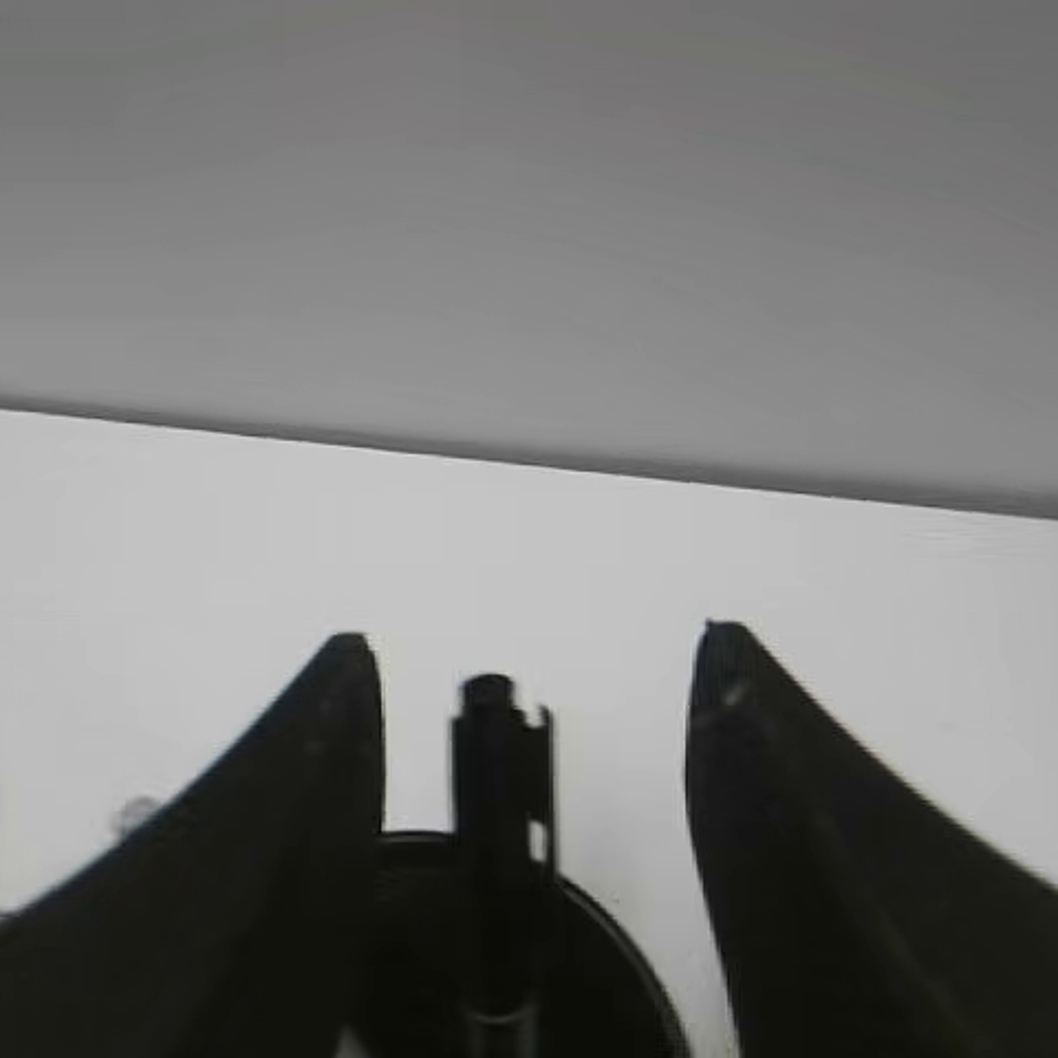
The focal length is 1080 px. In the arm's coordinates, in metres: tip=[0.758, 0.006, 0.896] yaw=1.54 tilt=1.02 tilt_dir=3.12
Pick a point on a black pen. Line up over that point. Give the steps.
Black pen: pixel (499, 838)
Where the gripper would land: (541, 791)
Gap right in the image ≈ -0.005 m
Gap up in the image ≈ -0.005 m
Image right, in the arm's axes = (cos(yaw), sin(yaw)) = (cos(1.54), sin(1.54)) = (0.031, 1.000)
Image up, in the arm's axes = (-sin(yaw), cos(yaw)) = (-1.000, 0.031)
Move = gap right × image right + gap up × image up = -0.005 × (0.031, 1.000) + (-0.005) × (-1.000, 0.031) = (0.005, -0.005) m
New position = tip + move = (0.758, 0.006) + (0.005, -0.005) = (0.763, 0.001) m
Length of the move = √(0.005² + (-0.005)²) = 0.007 m
Lined up to begin with (within 0.02 m)? 0.007 < 0.02, so yes
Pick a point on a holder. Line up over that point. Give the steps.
Holder: pixel (620, 970)
Where the gripper would land: (541, 791)
Gap right in the image ≈ 0.012 m
Gap up in the image ≈ -0.019 m
Image right, in the arm's axes = (cos(yaw), sin(yaw)) = (cos(1.54), sin(1.54)) = (0.031, 1.000)
Image up, in the arm's axes = (-sin(yaw), cos(yaw)) = (-1.000, 0.031)
Move = gap right × image right + gap up × image up = 0.012 × (0.031, 1.000) + (-0.019) × (-1.000, 0.031) = (0.019, 0.011) m
New position = tip + move = (0.758, 0.006) + (0.019, 0.011) = (0.777, 0.017) m
Length of the move = √(0.019² + 0.011²) = 0.022 m
Lined up to begin with (within 0.02 m)? 0.022 ≥ 0.02, so no
